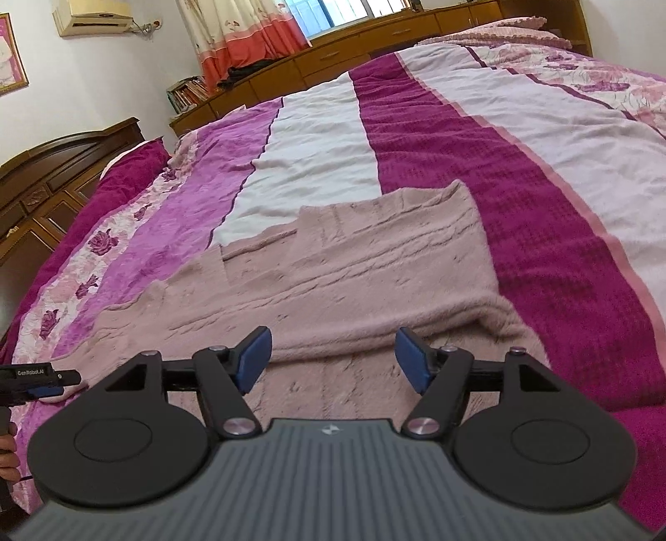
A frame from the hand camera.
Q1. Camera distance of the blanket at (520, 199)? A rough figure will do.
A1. I'd say 0.25 m.

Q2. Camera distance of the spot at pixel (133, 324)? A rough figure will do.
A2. I'd say 0.39 m.

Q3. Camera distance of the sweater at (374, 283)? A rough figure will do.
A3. I'd say 0.24 m.

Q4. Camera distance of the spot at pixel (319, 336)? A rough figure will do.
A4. I'd say 0.22 m.

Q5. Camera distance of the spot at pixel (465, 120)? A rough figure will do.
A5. I'd say 0.45 m.

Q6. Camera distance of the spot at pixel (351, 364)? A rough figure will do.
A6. I'd say 0.20 m.

